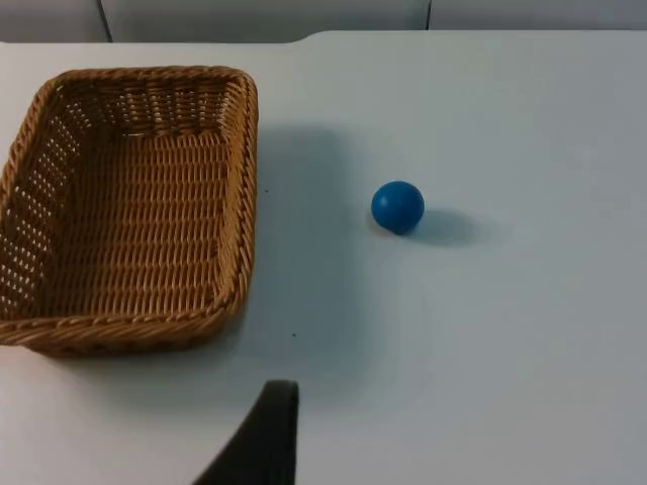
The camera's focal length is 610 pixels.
Would you mind estimating how wide the ball @ (396, 207) is, in inches?
1.7 inches
Let me know the depth of the ball @ (396, 207). Measure in inches.
19.5 inches
what's the real distance the ball @ (396, 207) to the basket @ (244, 193)
Measure in inches.
4.8 inches
